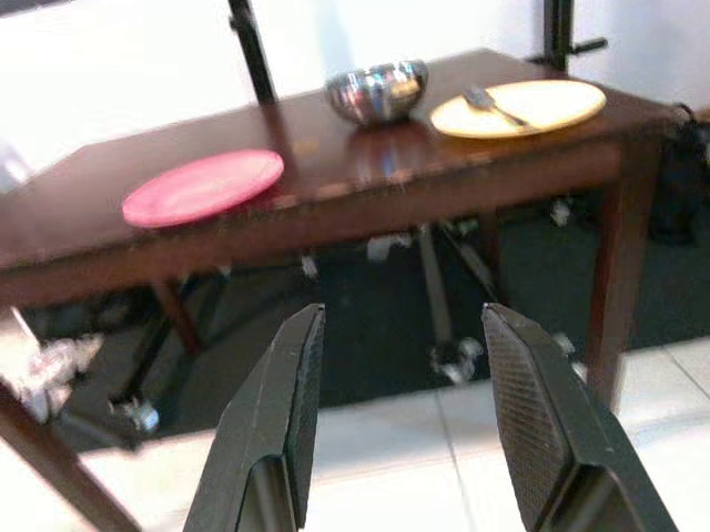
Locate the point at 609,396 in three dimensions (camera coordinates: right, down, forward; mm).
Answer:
(405, 220, 718)

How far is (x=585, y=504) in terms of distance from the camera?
2.60 inches

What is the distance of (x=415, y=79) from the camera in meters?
0.64

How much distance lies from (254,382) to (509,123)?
517mm

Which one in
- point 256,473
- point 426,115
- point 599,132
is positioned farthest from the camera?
point 426,115

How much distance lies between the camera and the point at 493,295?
107.4 cm

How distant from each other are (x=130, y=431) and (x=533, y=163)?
1.14 m

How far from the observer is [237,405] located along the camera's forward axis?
7.4 centimetres

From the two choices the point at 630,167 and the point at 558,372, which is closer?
the point at 558,372

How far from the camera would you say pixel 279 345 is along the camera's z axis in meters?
0.09

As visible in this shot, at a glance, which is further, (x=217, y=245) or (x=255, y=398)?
(x=217, y=245)

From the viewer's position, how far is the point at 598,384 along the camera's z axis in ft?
2.31

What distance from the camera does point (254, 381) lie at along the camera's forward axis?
0.258ft

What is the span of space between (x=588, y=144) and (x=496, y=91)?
0.627ft

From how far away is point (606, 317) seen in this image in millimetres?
630

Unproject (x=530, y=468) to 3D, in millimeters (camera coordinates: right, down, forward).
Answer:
(30, 37, 78)

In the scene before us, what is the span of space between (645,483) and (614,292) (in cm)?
62.6

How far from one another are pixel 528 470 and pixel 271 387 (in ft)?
0.16

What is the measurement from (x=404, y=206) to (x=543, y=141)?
0.538ft

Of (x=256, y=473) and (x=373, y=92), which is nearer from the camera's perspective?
(x=256, y=473)

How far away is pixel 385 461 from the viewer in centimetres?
92.0

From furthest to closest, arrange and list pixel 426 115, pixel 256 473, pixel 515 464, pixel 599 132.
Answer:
pixel 426 115 > pixel 599 132 > pixel 515 464 > pixel 256 473

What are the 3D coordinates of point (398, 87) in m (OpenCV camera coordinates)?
(0.059, -0.241, 0.631)
